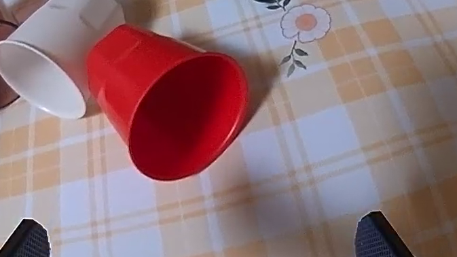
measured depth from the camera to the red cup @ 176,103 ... 21.3cm
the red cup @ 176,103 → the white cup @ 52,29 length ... 7.8cm
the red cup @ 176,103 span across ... 5.9cm
